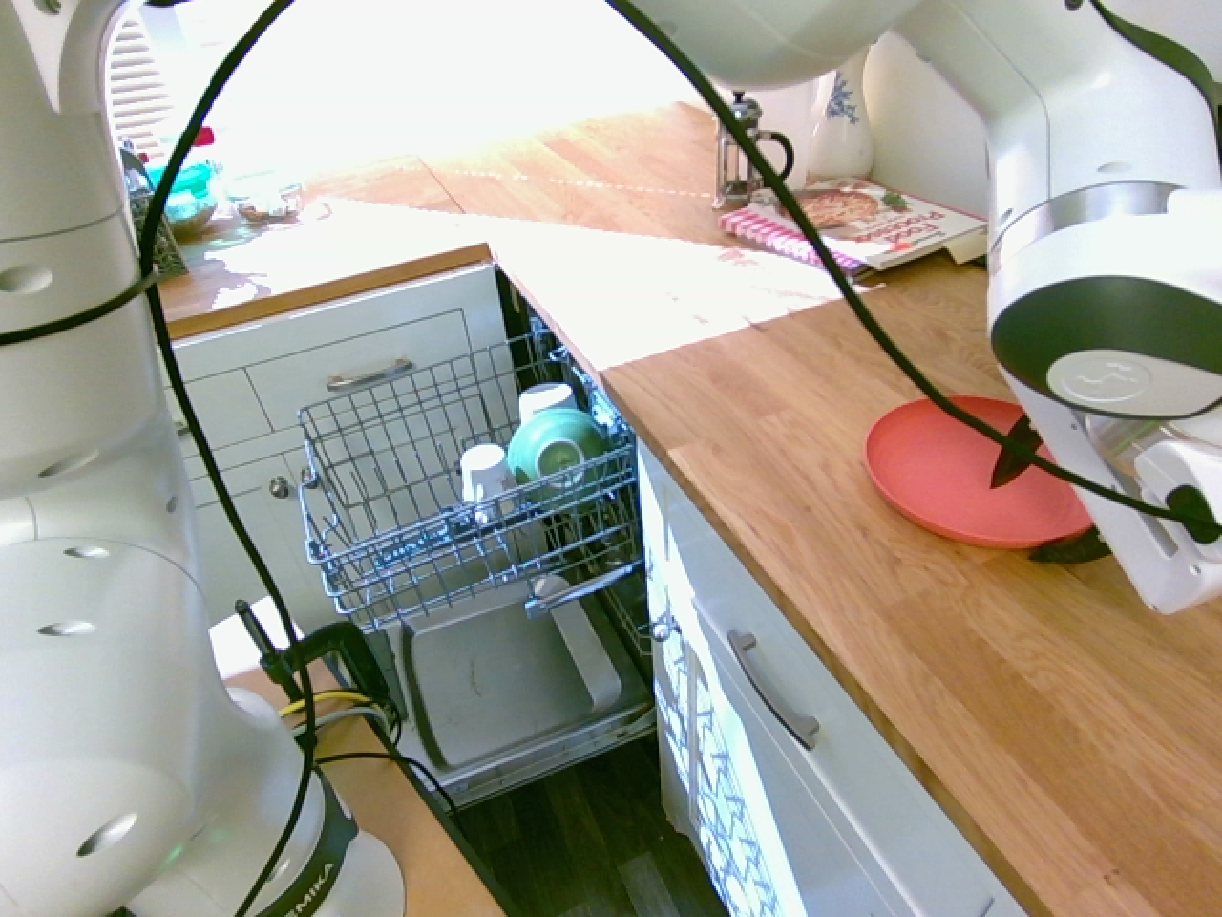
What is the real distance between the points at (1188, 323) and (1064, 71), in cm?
13.4
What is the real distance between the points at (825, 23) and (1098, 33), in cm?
20.1
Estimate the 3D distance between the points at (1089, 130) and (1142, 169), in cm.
3.3
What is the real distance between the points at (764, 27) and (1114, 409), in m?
0.247
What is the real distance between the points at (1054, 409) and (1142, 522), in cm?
8.7
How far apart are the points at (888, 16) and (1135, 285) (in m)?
0.156
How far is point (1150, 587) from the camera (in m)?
0.445
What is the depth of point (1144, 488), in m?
0.433
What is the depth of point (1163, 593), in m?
0.436
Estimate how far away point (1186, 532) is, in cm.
39.9
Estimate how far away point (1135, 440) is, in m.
0.398
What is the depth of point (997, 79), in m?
0.347
